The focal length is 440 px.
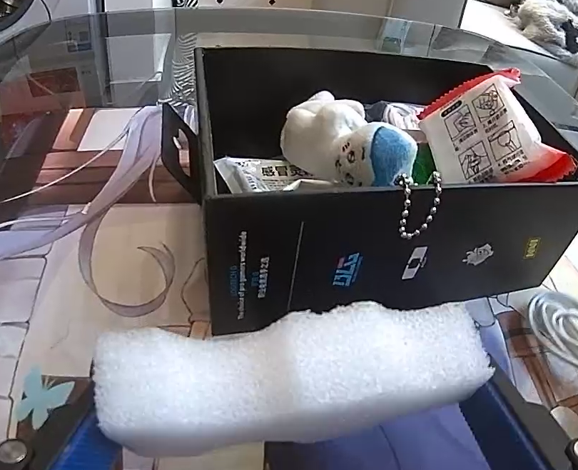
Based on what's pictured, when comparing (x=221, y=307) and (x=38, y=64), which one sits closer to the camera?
(x=221, y=307)

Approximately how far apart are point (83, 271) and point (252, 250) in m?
0.100

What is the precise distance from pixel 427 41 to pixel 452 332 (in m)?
0.545

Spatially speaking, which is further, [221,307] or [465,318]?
[221,307]

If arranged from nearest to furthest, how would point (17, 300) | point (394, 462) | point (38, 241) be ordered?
1. point (394, 462)
2. point (17, 300)
3. point (38, 241)

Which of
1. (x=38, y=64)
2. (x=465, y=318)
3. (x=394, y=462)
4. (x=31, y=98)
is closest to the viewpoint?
(x=465, y=318)

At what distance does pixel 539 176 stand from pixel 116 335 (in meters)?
0.162

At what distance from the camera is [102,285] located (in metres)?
0.189

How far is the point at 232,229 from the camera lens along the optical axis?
0.445 feet

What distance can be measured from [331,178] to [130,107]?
0.194m

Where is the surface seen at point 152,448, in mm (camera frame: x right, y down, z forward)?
(-30, 47, 85)

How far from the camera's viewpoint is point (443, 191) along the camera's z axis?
0.143m

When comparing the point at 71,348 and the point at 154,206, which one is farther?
the point at 154,206

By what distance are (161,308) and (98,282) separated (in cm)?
3.5

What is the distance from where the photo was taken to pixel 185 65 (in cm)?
38.3

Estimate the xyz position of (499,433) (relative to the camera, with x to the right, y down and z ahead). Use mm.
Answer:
(47, 45, 84)

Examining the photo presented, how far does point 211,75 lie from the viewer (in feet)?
0.705

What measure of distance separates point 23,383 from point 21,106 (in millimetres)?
249

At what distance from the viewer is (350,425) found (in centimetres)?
9.2

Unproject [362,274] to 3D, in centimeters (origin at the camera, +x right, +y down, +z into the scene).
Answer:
(2.8, 1.5, 16.7)

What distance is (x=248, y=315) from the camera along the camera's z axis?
0.559 ft

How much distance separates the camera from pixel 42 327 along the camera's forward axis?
0.168m

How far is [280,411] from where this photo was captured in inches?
3.37
